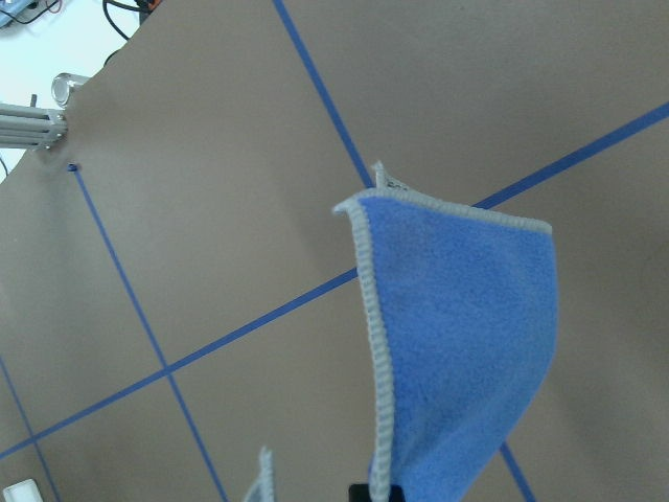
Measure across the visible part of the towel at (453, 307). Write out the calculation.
Real size: about 10.7 cm
Endpoints: (440, 201), (475, 478)
Size in the image = sqrt((475 - 440)^2 + (478 - 201)^2) = 279 px
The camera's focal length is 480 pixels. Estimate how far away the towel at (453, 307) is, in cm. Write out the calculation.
Distance = focal length * real size / size in the image = 480 * 10.7 / 279 = 18.4 cm
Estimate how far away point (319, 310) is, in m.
0.543
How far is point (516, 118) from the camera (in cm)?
42.3
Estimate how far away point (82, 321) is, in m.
0.748
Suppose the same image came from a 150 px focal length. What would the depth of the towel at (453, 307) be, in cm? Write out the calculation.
Distance = focal length * real size / size in the image = 150 * 10.7 / 279 = 5.8 cm
